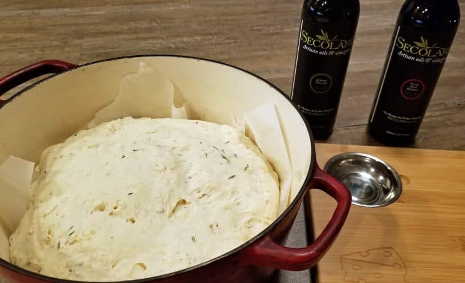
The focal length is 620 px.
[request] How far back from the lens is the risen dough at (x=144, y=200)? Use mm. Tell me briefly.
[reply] The depth is 562 mm.
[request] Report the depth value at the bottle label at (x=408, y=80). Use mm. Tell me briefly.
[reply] Depth: 680 mm.
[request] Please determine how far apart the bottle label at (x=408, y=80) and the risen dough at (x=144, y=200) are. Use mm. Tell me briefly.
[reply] 320 mm
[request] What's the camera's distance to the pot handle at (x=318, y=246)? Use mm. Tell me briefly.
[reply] The camera is 482 mm from the pot handle at (x=318, y=246).
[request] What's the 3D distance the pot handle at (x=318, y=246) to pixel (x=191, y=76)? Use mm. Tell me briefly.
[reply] ~260 mm
